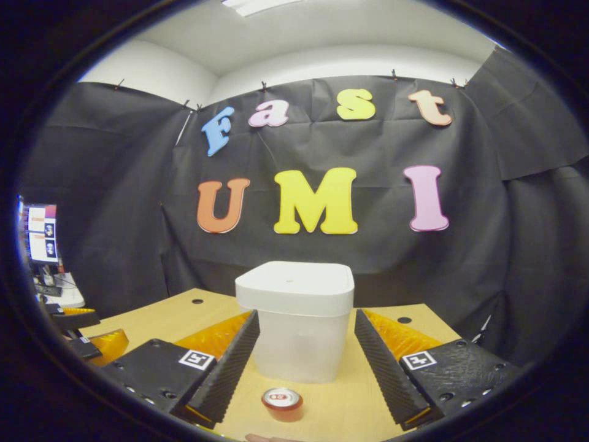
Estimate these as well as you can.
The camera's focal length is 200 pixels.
Prompt: Calculate the distance from the spot at (x=442, y=317) to the bin @ (x=295, y=288). Answer in a sentence.
Response: The Euclidean distance from the spot at (x=442, y=317) to the bin @ (x=295, y=288) measures 30.6 inches.

Prompt: I'm trying to figure out if the bin @ (x=295, y=288) or the spot at (x=329, y=134) is closer to the camera. Which? Answer in a sentence.
Response: Depth-wise, of the bin @ (x=295, y=288) and the spot at (x=329, y=134), the nearer is the bin @ (x=295, y=288).

Prompt: The spot at (x=310, y=277) is less than 30 inches from camera, true?
Response: Yes

Prompt: I need to know: is the spot at (x=422, y=354) over 1 inch from the camera?
Response: Yes

Prompt: What's the range from the camera to the spot at (x=442, y=317)? Answer in a sentence.
Response: The distance from the camera to the spot at (x=442, y=317) is 22.4 inches.

